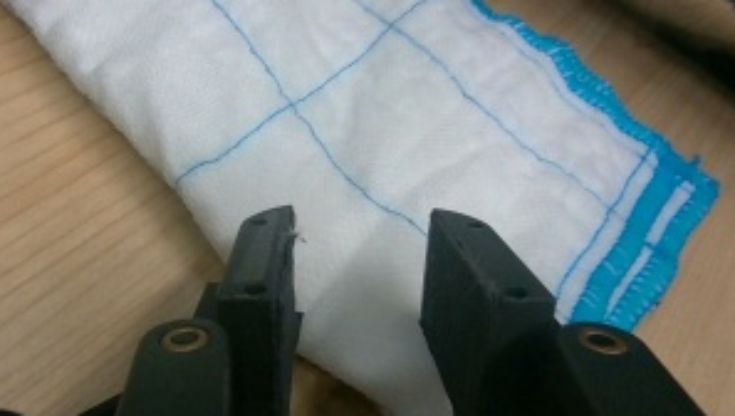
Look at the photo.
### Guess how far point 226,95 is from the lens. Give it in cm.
13.7 cm

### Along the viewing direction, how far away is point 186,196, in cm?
11.9 cm

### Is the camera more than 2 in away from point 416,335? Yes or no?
yes

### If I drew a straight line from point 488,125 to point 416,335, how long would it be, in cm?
8.4 cm

